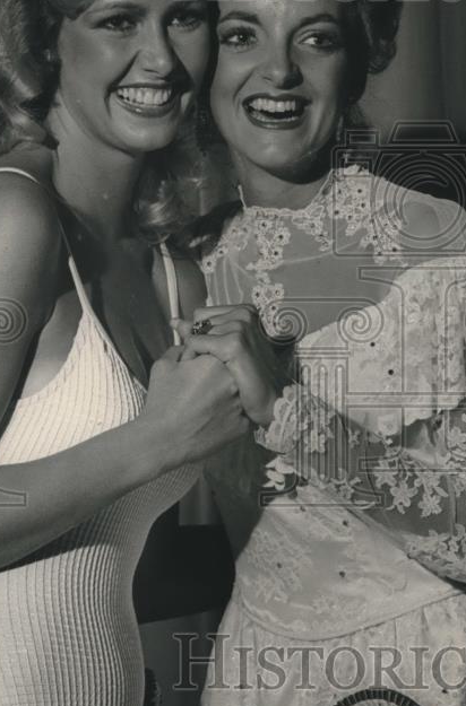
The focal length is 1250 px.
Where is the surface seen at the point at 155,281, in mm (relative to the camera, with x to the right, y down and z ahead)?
(-97, -89, 1563)

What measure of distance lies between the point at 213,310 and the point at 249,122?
0.79 ft

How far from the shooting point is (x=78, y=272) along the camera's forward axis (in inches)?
58.2

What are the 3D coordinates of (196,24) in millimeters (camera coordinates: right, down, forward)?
(-45, -400, 1514)

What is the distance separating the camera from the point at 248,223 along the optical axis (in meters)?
1.60

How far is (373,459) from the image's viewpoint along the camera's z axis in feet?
5.12

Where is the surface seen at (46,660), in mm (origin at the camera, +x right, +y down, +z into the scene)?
(-206, 340, 1389)

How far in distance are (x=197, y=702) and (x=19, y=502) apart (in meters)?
0.39

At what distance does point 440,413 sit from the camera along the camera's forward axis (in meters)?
1.58

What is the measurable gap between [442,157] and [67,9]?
0.51 m

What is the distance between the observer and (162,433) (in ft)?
4.78

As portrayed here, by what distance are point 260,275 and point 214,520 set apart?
0.32m

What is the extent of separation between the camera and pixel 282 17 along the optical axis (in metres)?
1.53

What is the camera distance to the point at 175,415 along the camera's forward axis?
4.80 ft

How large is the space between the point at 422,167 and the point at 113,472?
0.56 metres

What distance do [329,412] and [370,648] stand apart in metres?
0.31

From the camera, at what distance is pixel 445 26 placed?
161cm

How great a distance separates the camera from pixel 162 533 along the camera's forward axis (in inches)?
61.6
